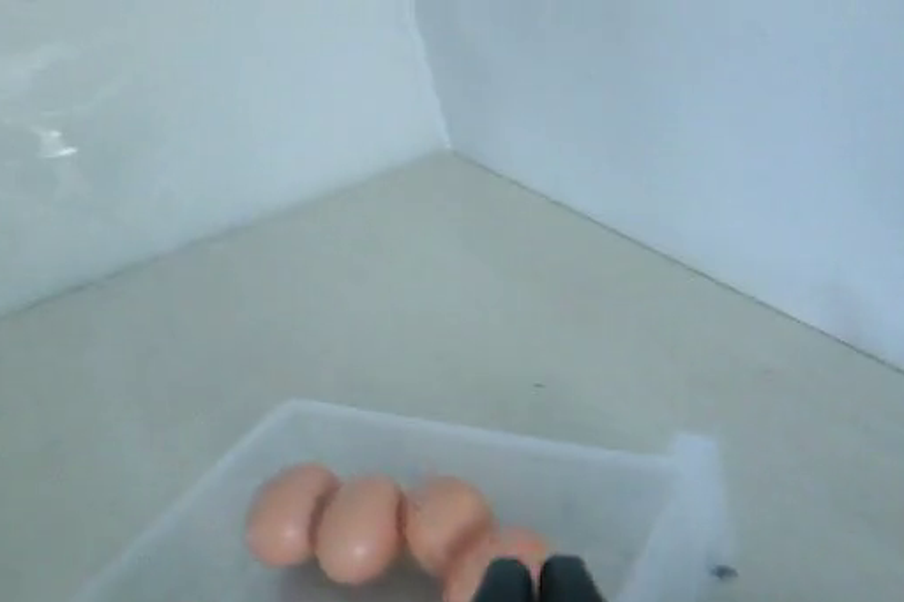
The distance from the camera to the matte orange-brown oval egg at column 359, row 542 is 40 centimetres.
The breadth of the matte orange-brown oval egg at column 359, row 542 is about 4 centimetres.
